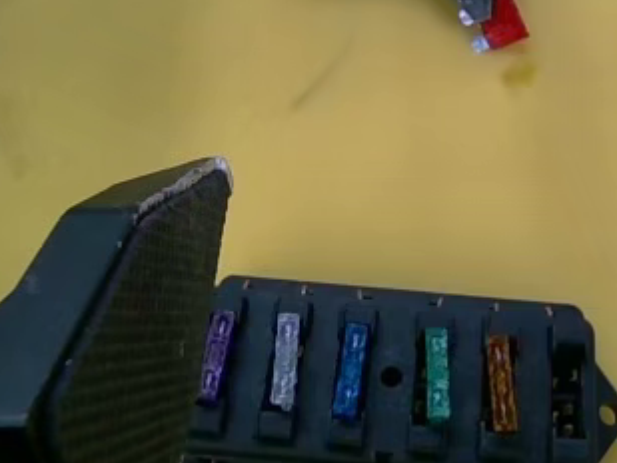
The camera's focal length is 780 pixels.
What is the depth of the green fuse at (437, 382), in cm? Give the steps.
Real span: about 2.2 cm
Endpoints: (435, 327), (439, 423)
Span in the image = sqrt((439 - 435)^2 + (423 - 327)^2) = 96 px
Distance = focal length * real span / span in the image = 780 * 2.2 / 96 = 17.9 cm
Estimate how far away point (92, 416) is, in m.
0.063
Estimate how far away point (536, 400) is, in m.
0.184
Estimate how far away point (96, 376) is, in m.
0.063
